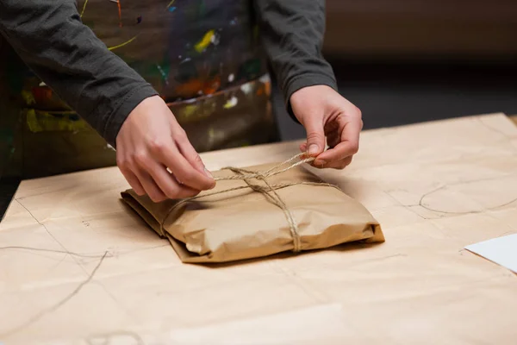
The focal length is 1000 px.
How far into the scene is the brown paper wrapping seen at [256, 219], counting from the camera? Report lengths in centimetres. 133 cm
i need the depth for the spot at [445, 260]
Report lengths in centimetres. 131 cm
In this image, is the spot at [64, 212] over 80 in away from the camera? no
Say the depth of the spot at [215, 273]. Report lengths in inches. 50 in
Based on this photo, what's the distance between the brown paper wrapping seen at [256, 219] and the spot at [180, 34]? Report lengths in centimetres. 47 cm
